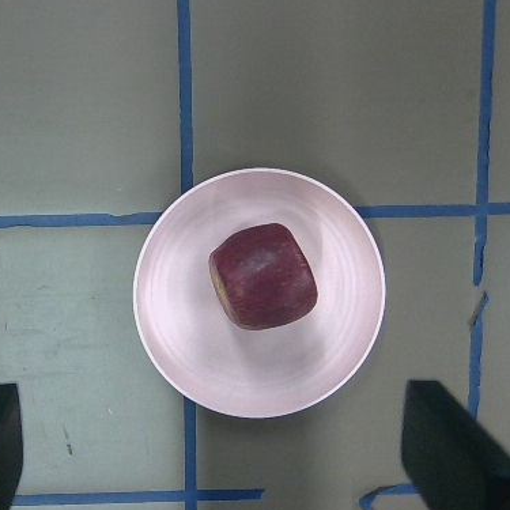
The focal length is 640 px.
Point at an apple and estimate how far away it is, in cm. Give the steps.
Location: (260, 269)
Endpoints: (246, 228), (278, 325)
Apparent size = √((278 − 246)² + (325 − 228)²) = 102 px
True size ≈ 7.3 cm
Depth = focal length × true size ÷ apparent size = 640 × 7.3 ÷ 102 = 45.8 cm
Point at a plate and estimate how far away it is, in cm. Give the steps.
Location: (276, 371)
Endpoints: (133, 293), (384, 293)
Apparent size = 384 − 133 = 251 px
True size ≈ 19.5 cm
Depth = focal length × true size ÷ apparent size = 640 × 19.5 ÷ 251 = 49.7 cm
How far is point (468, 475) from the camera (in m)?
0.113
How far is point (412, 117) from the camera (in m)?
0.506
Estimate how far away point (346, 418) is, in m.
0.534
